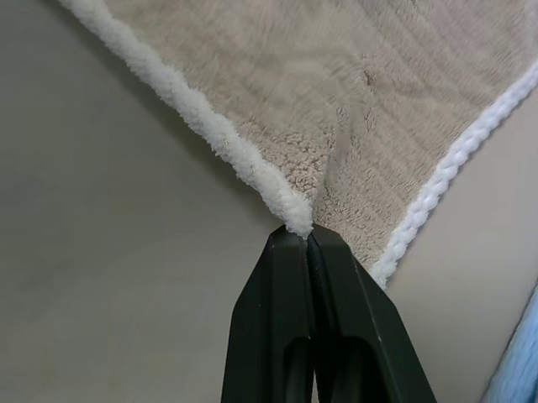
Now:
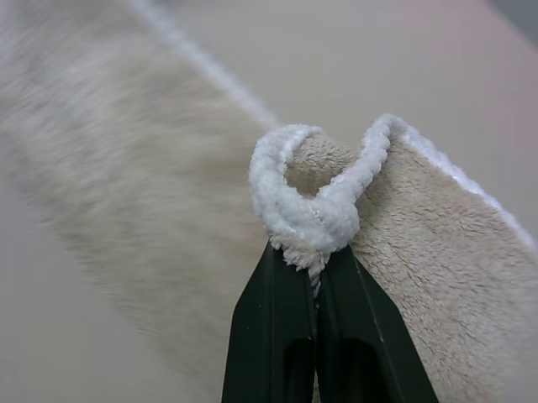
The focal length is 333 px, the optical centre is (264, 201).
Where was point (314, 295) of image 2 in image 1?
on the gripper
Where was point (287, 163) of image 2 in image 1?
moved
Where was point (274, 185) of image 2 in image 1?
moved
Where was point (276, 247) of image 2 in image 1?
moved
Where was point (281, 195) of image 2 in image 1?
moved
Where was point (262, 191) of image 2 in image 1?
moved
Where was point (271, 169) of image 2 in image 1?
moved
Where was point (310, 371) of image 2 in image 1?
on the gripper
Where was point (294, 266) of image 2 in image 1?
moved
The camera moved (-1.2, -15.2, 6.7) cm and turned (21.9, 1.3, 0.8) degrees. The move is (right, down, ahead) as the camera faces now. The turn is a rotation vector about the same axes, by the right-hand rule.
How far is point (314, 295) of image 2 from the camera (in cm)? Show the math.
Match in image 1: it moves with the camera, so can't triangulate
Depth by eye ≈ 6.8 cm
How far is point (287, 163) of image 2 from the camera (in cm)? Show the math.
Match in image 1: it moved, so can't triangulate
Depth by eye ≈ 8.9 cm
